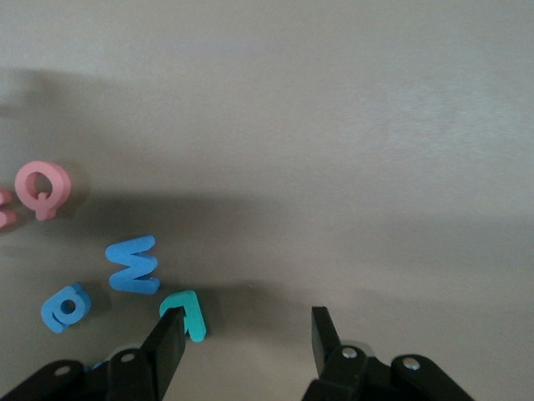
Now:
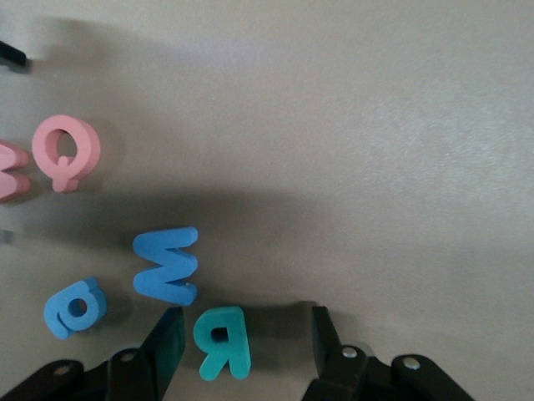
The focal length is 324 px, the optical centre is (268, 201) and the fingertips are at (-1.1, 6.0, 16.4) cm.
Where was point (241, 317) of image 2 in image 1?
[195, 298]
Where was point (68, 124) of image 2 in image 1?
[41, 167]
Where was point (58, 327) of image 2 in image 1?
[54, 324]
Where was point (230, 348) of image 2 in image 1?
[188, 321]
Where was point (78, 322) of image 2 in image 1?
[70, 317]
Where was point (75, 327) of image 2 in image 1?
[68, 322]
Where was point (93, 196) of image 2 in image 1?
[69, 220]
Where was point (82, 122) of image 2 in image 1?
[53, 164]
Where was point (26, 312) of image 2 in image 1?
[26, 314]
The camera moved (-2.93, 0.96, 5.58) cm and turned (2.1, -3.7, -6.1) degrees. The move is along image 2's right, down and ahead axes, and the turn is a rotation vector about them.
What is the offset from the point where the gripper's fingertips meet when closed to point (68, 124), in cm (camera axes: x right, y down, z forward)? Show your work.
Match in image 1: (41, 167)
Lens distortion: small
Without the rotation = (41, 167) rotated by (-2.1, 3.7, 6.1) degrees = (76, 158)
Parallax in y = 158 - 124 = 34 px
Pixels from centre = 158 - 201 = -43 px
Depth = (focal length × move down - pixels from centre × move ahead) / parallax = (324 × 0.96 - (-43) × 5.58) / 34 = (311.04 - (-239.94)) / 34 = 550.98 / 34 = 16.2 cm
Right of the camera ≈ -10.2 cm
Down from the camera ≈ -3.9 cm
Offset = (right, down, depth) - fingertips = (-10.2, -3.9, 16.2) - (-1.1, 6.0, 16.4) = (-9.1, -9.9, -0.2) cm
Would closing now pinch that exact spot? no
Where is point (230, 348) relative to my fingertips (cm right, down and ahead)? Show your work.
Match in image 1: (188, 321)
Lens distortion: small
Without the rotation = (188, 321) rotated by (-2.1, 3.7, 6.1) degrees = (196, 325)
Parallax in x = 196 - 230 = -34 px
Pixels from centre = 196 - 268 = -72 px
Depth = (focal length × move right - pixels from centre × move ahead) / parallax = (324 × (-2.93) - (-72) × 5.58) / (-34) = (-949.32 - (-401.76)) / (-34) = -547.56 / (-34) = 16.1 cm
Right of the camera = (x - centre x) × depth / focal length = (230 - 268) × 16.1 / 324 = -1.9 cm
Down from the camera = (y - centre y) × depth / focal length = (348 - 201) × 16.1 / 324 = 7.3 cm
Offset = (right, down, depth) - fingertips = (-1.9, 7.3, 16.1) - (-1.1, 6.0, 16.4) = (-0.8, 1.3, -0.3) cm
Would closing now pinch that exact spot? maybe
